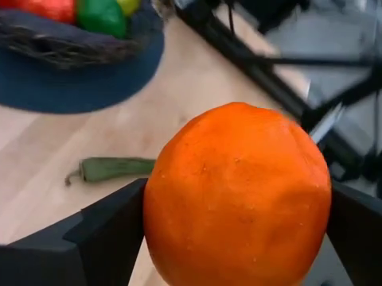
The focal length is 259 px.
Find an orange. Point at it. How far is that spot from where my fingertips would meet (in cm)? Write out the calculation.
Where the fingertips would meet: pixel (232, 190), depth ≈ 11.0 cm
Orange: pixel (238, 195), depth ≈ 7.4 cm
Forward = object depth - fingertip depth = 7.4 - 11.0 = -3.6 cm
Right of the fingertips ≈ -0.1 cm
Down from the fingertips ≈ -0.5 cm
Distance = √(forward² + right² + down²) = √((-3.6)² + (-0.1)² + (-0.5)²) = 3.6 cm
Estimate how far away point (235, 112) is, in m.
0.090
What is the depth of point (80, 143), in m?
0.350
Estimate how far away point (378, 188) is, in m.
0.688
